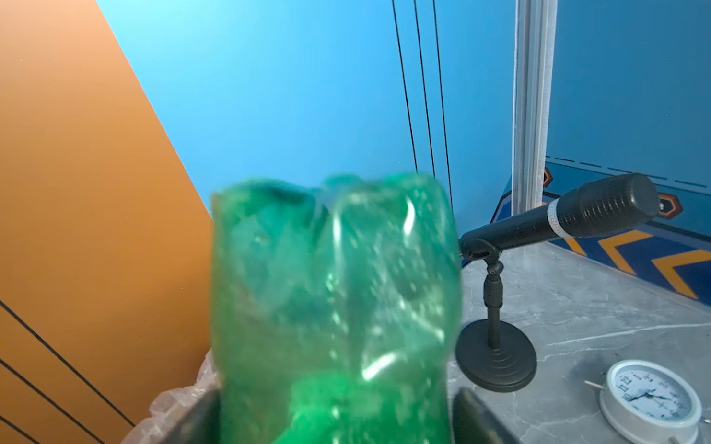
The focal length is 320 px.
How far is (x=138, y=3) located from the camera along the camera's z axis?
0.28 metres

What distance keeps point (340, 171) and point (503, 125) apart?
370 millimetres

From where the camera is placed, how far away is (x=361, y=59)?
0.43 meters

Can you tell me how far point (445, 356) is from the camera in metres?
0.08

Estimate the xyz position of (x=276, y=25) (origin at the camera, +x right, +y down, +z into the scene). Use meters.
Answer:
(-0.088, -0.204, 0.356)

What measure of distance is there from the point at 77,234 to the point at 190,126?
0.494 feet

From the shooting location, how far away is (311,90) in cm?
40.2

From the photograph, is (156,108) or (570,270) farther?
(570,270)

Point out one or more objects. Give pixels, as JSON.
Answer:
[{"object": "green bottle", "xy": [333, 300]}]

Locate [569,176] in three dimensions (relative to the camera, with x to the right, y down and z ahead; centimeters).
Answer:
(41.6, -8.3, 65.3)

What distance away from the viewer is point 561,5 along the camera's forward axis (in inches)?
21.17

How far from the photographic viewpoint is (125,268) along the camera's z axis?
344 mm

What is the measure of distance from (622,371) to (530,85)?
1.463ft

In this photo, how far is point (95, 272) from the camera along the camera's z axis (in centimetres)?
32.8

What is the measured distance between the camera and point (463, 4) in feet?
1.62

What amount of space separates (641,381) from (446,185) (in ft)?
1.19

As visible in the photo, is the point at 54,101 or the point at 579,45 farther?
the point at 579,45

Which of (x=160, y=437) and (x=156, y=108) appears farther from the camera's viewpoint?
(x=156, y=108)
